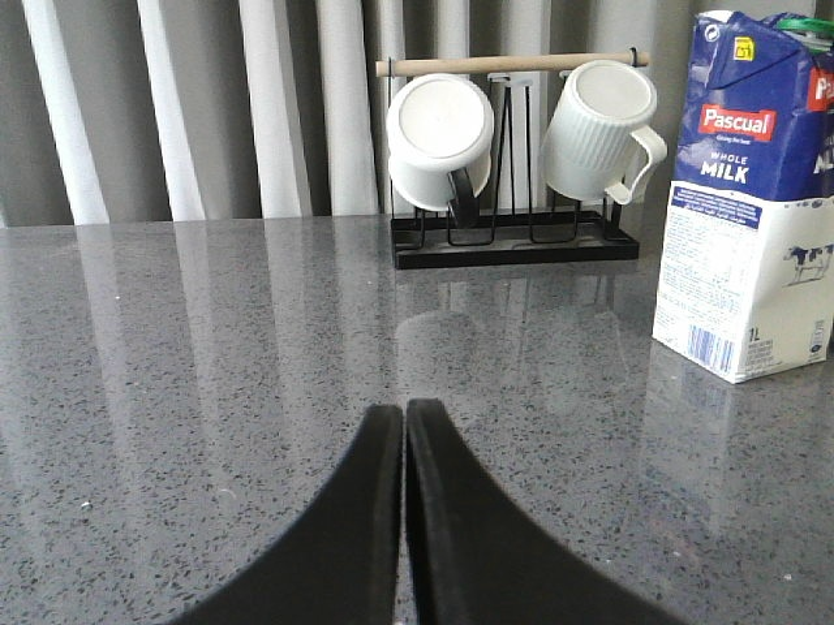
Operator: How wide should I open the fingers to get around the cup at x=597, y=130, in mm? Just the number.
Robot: 97
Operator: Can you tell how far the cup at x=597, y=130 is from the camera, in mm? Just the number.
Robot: 515
